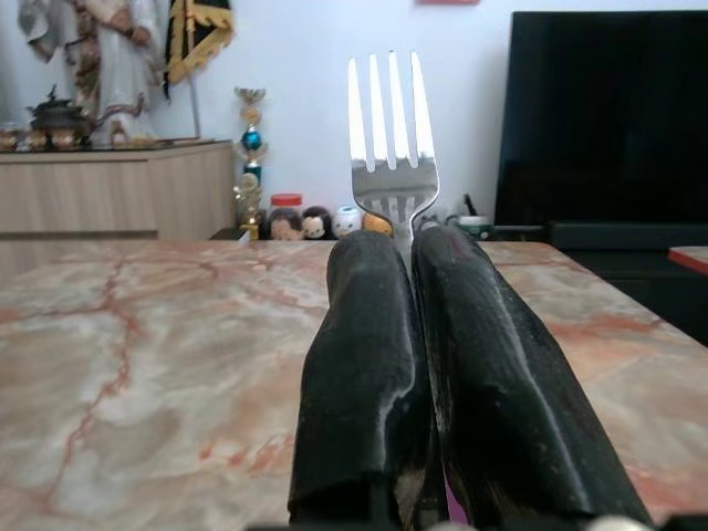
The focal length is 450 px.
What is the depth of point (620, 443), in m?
0.304
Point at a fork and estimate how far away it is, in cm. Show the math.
Position in the image: (394, 193)
Edge pixels: (351, 169), (433, 157)
Apparent size = sqrt((433 - 351)**2 + (169 - 157)**2) = 83 px
Actual size ~ 2.3 cm
Depth = focal length * actual size / apparent size = 450 * 2.3 / 83 = 12.5 cm
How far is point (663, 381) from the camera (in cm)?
37.9
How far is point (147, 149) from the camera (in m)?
0.904
